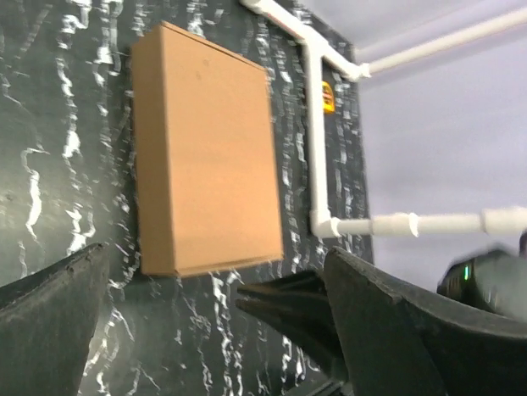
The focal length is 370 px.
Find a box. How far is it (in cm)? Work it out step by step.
Pixel: (205, 163)
Opposite edges: (197, 37), (213, 270)
Size in pixels = √((213 - 197)² + (270 - 37)²) = 234 px
Real size ≈ 26.1 cm
Distance = focal length × real size / size in pixels = 370 × 26.1 / 234 = 41.3 cm
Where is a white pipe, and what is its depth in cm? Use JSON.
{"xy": [505, 19], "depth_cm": 70.3}
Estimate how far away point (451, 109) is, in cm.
78.1
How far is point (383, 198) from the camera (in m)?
0.88
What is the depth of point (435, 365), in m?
0.07
